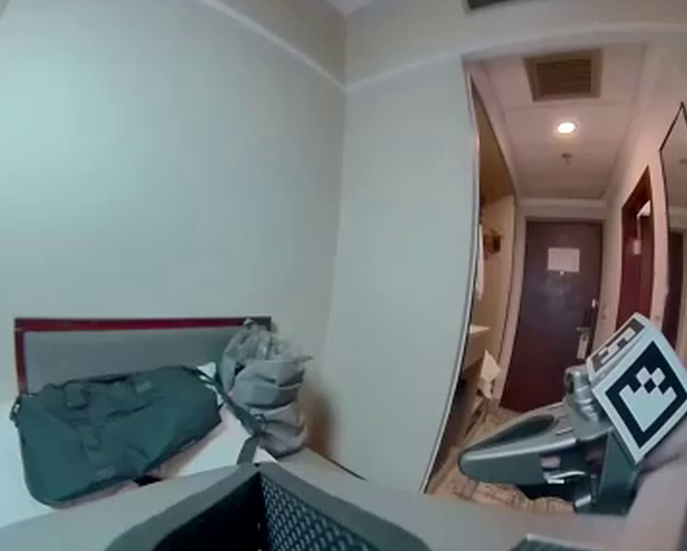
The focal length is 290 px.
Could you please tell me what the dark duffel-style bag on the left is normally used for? It is normally used for carrying clothes and other belongings, especially when travelling.
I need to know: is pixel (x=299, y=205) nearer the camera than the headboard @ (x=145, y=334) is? No
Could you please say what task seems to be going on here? It isn't clear what the task is, as the gripper isn't visibly holding or handling anything.
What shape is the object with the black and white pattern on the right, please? It is shaped like a cube.
